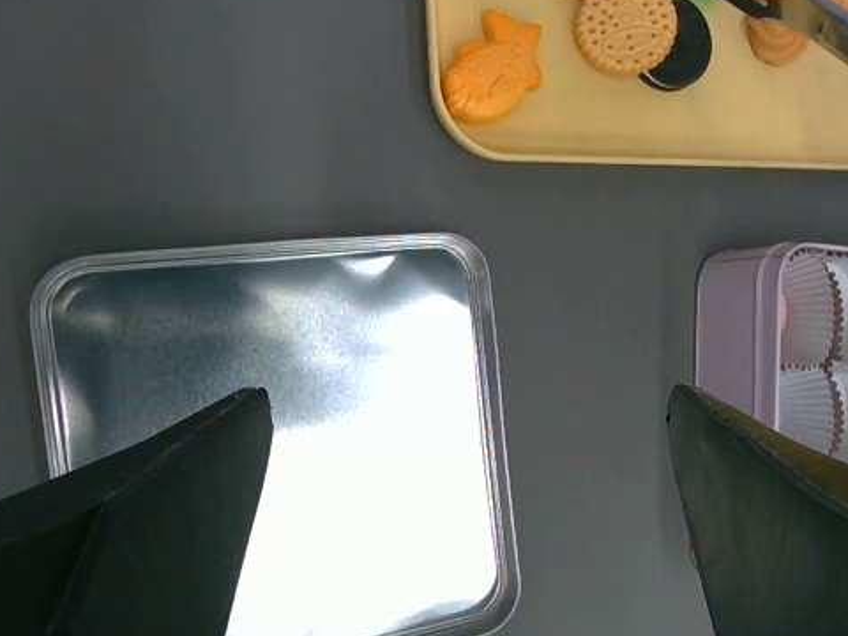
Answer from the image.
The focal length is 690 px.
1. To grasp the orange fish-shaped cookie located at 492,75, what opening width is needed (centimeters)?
It's about 3.6cm across.
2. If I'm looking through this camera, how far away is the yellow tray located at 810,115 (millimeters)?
Close to 400mm.
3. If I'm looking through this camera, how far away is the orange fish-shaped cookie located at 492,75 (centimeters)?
Depth: 30.8cm.
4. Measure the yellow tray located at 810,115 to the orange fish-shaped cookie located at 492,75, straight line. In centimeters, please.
Looks like 21.1cm.
